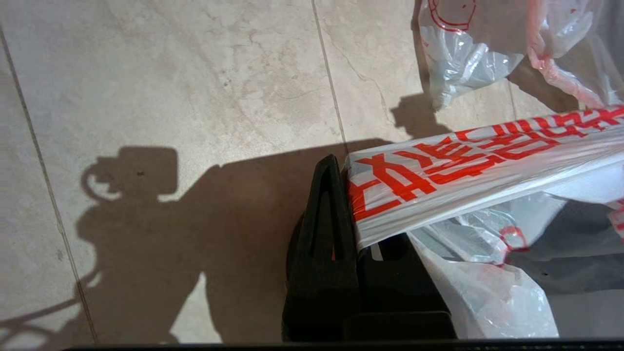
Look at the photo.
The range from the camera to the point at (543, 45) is 15 inches.
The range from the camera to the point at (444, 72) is 16 inches.
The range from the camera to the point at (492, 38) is 15 inches.
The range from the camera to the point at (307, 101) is 15 inches.
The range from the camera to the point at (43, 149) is 11 inches.
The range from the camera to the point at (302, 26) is 15 inches.
